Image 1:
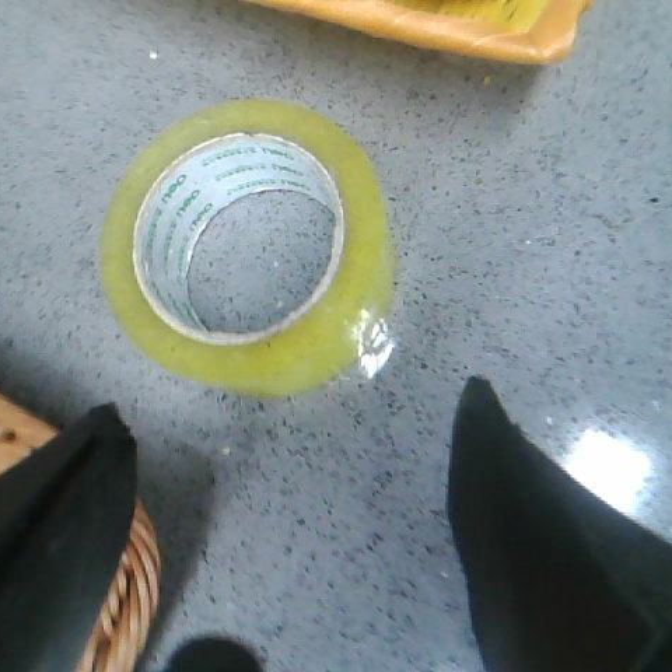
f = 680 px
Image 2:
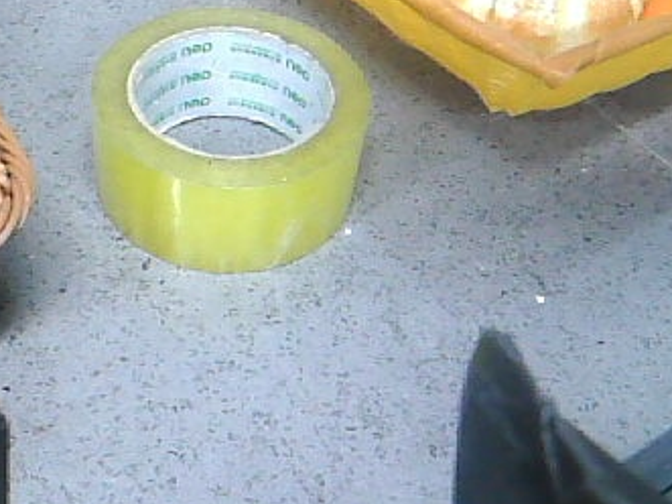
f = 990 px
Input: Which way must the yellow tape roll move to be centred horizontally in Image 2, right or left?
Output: right
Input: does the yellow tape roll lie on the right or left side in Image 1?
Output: left
